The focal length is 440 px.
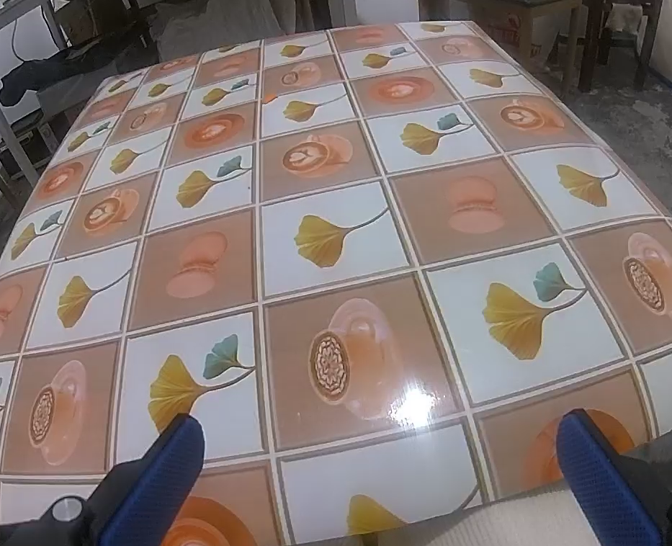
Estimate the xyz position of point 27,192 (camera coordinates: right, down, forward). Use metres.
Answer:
(-1.228, -0.328, 1.421)

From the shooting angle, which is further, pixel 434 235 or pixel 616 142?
pixel 616 142

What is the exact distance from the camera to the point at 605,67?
140.4 centimetres

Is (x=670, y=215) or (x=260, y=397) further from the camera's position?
(x=670, y=215)

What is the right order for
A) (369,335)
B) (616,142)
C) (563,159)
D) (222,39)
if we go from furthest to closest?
(222,39), (616,142), (563,159), (369,335)

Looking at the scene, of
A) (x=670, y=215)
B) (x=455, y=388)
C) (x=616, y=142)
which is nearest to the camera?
(x=455, y=388)

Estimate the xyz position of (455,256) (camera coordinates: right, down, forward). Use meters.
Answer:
(0.074, -0.011, 0.268)

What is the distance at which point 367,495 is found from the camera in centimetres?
18.6

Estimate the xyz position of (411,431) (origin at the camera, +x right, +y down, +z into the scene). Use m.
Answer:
(0.035, 0.076, 0.200)

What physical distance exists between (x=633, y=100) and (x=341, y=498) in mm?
1645

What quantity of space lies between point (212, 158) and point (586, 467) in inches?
15.24

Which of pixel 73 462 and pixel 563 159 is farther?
pixel 563 159

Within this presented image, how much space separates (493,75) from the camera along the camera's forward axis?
16.67 inches

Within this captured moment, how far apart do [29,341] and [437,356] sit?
29.5 centimetres

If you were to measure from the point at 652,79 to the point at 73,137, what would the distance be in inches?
75.31

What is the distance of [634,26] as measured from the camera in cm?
107.1

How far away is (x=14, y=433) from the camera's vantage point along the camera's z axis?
226 millimetres

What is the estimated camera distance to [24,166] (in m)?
1.147

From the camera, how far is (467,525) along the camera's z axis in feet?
0.587

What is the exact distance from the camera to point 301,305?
262mm

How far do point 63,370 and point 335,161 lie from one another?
0.261 metres

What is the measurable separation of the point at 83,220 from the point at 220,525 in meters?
0.309

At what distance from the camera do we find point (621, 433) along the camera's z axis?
181 mm
